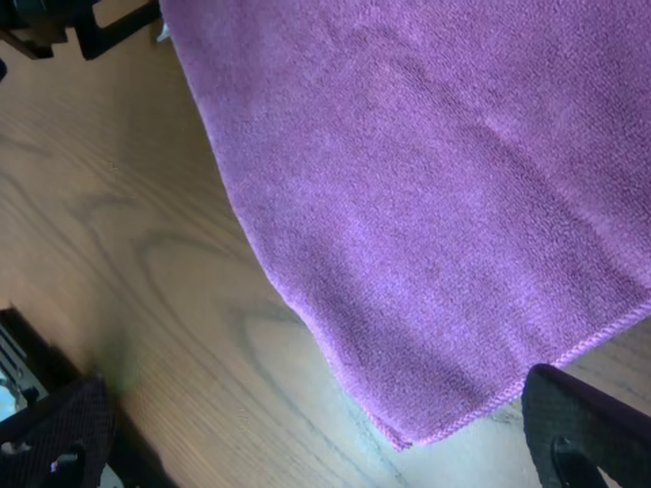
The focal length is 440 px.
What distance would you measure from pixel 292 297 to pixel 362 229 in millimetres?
55

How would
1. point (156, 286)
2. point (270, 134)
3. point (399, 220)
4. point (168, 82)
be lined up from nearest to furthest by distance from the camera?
1. point (399, 220)
2. point (270, 134)
3. point (168, 82)
4. point (156, 286)

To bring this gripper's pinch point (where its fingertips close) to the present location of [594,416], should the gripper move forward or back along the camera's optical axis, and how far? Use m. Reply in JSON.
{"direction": "back", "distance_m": 0.022}

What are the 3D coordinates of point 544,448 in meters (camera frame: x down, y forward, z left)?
(0.040, 0.088, -0.043)

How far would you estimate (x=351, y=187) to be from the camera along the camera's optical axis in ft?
0.74

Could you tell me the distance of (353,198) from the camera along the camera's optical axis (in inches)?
8.93

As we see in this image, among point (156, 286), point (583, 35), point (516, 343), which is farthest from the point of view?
point (156, 286)

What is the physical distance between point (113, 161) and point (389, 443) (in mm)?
294

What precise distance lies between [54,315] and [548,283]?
450 millimetres

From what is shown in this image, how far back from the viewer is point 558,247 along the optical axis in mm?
176

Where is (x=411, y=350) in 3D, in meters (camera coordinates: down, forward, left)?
(0.051, 0.213, -0.041)

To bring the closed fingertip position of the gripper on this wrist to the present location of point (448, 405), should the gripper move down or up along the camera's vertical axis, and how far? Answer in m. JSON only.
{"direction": "down", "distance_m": 0.038}

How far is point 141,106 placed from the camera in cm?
32.2

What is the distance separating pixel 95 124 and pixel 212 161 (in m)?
0.15

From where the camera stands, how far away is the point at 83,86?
0.36 metres

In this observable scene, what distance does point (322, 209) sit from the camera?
23.7 centimetres

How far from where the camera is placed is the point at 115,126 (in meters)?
0.34

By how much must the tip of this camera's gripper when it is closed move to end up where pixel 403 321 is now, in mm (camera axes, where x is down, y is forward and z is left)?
(4, 122, -42)

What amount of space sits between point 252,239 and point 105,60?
216mm

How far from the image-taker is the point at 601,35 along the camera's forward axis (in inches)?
6.39

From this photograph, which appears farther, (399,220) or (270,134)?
(270,134)

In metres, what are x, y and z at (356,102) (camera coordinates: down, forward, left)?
(-0.071, 0.220, -0.015)

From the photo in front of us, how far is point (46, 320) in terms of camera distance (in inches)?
17.68

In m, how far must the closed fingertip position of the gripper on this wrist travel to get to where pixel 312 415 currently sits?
0.17

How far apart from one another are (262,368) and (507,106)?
0.20 m

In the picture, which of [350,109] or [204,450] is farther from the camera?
[204,450]

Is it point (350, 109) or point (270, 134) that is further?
point (270, 134)
